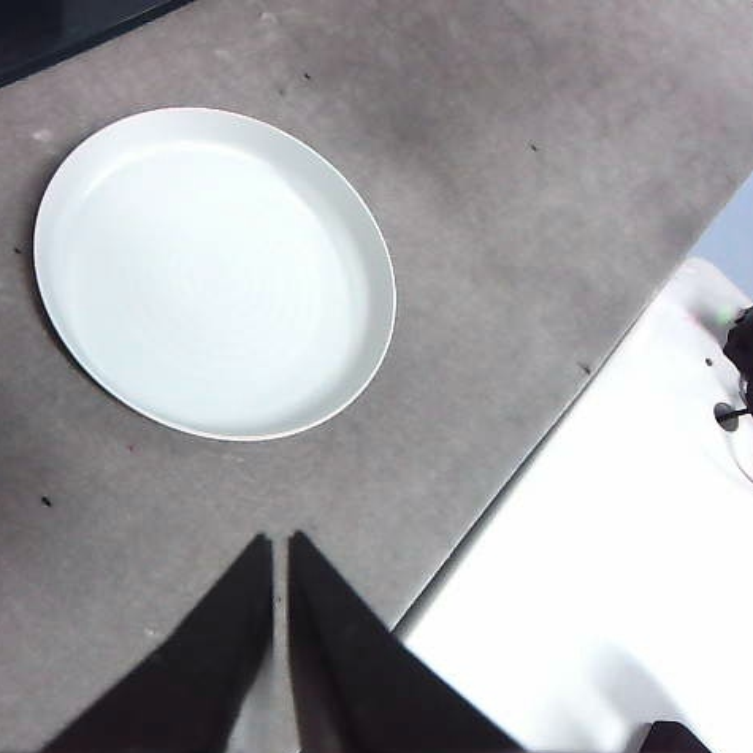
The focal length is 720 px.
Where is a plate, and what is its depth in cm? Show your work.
Pixel: (214, 270)
Edges: (82, 142), (346, 405)
Size in pixels = sqrt((346 - 82)**2 + (405 - 142)**2) = 373 px
True size ~ 18.6 cm
Distance = focal length * true size / size in pixels = 720 * 18.6 / 373 = 35.9 cm
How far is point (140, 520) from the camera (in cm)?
32.2
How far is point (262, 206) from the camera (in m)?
0.397
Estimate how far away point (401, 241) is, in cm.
42.8
